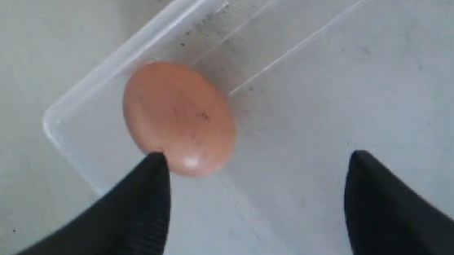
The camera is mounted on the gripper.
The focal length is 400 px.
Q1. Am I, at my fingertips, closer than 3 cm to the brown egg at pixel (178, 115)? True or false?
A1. false

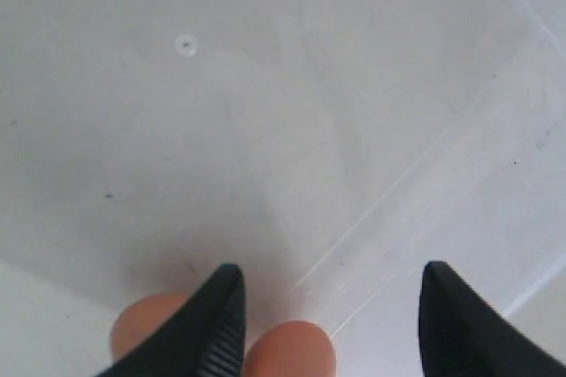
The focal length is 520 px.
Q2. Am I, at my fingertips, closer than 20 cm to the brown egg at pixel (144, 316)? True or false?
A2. true

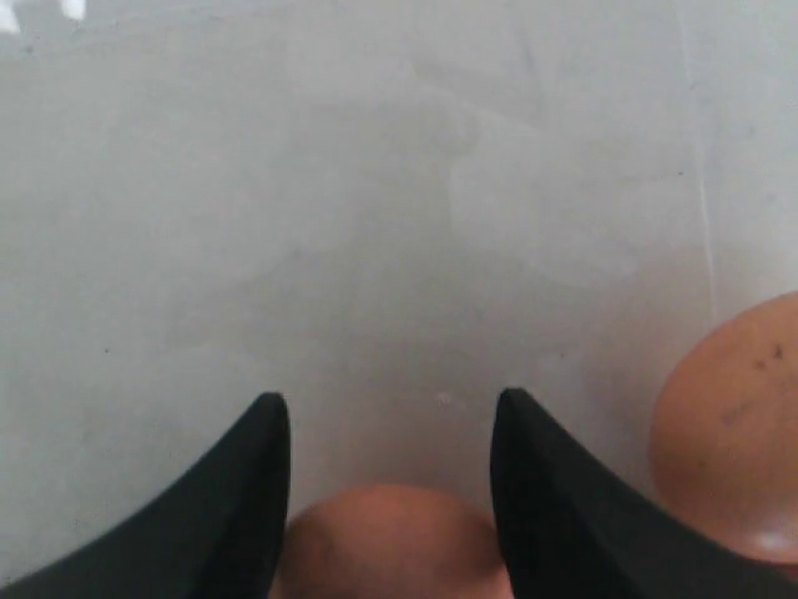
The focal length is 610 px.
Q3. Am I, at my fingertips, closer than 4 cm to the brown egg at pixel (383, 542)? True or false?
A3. true

